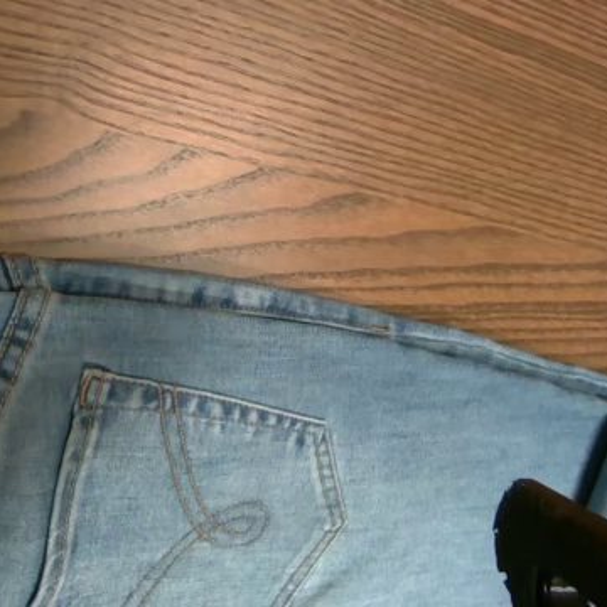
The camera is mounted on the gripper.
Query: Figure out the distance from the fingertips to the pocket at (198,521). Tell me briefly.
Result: Distance from the claw tips to the pocket at (198,521) is estimated at 0.165 meters.
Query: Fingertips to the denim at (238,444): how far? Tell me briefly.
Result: Straight-line range from the fingertips to the denim at (238,444): 0.157 meters.
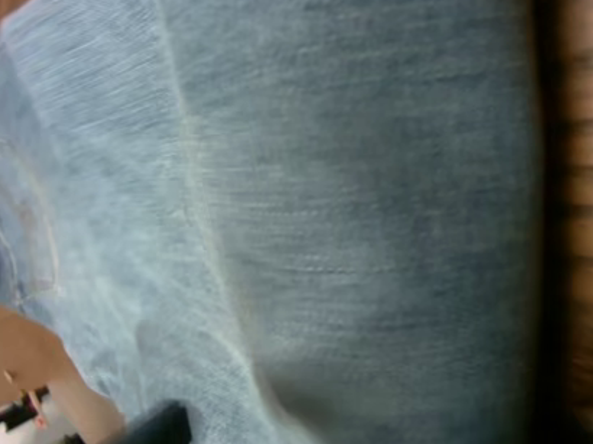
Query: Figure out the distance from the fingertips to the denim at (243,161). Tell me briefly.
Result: Distance from the claw tips to the denim at (243,161) is estimated at 0.055 meters.
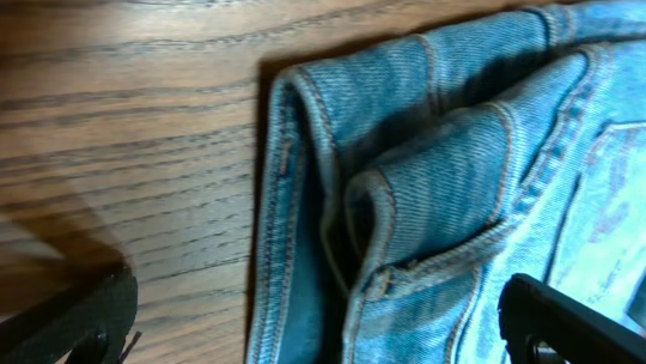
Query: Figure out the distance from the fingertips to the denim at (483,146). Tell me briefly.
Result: Distance from the claw tips to the denim at (483,146) is estimated at 0.051 meters.
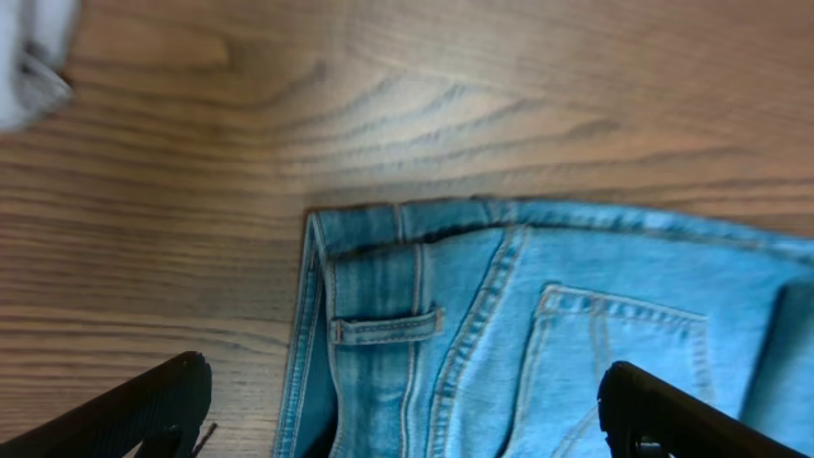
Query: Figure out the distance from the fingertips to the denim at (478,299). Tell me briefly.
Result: Distance from the claw tips to the denim at (478,299) is estimated at 0.098 meters.
